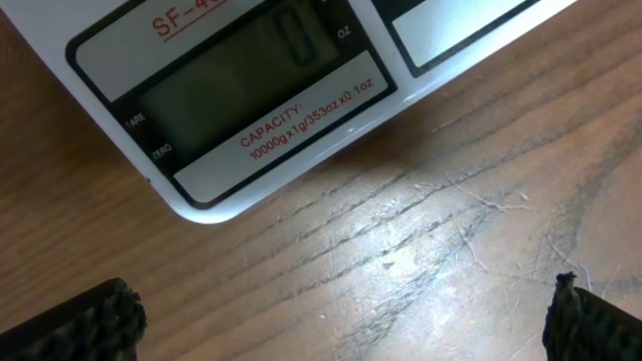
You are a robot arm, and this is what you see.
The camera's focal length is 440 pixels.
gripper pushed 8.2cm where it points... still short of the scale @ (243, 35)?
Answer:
no
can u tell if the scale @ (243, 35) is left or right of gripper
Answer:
left
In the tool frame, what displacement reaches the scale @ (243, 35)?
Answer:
left by 2.7cm, up by 5.1cm and forward by 4.5cm
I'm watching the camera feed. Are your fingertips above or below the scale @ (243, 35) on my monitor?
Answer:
below
